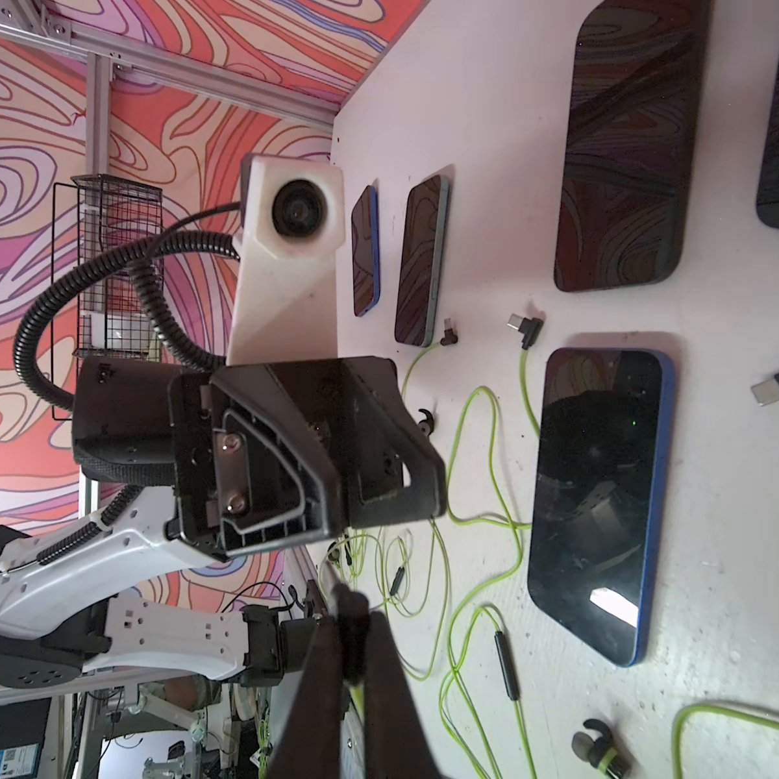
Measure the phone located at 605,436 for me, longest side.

15.2cm

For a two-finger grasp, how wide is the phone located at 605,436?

7.3cm

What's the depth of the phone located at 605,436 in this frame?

23.6cm

